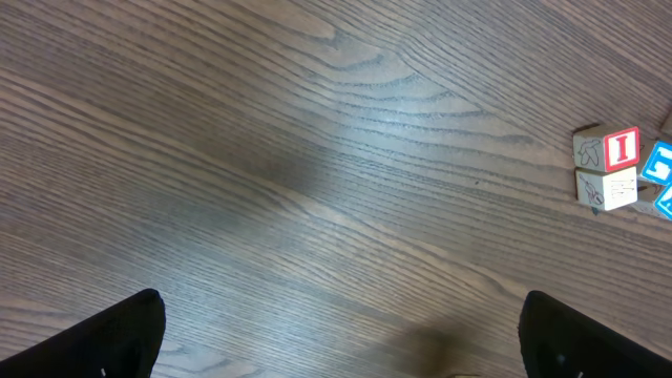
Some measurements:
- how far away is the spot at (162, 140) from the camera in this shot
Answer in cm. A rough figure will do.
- approx. 25 cm
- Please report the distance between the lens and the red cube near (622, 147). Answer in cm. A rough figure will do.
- approx. 27 cm
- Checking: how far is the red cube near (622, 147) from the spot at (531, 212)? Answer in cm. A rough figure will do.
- approx. 8 cm
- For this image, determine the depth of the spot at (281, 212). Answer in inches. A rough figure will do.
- approx. 11 in
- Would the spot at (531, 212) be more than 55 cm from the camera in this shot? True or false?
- false
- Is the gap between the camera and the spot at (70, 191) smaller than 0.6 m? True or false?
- true
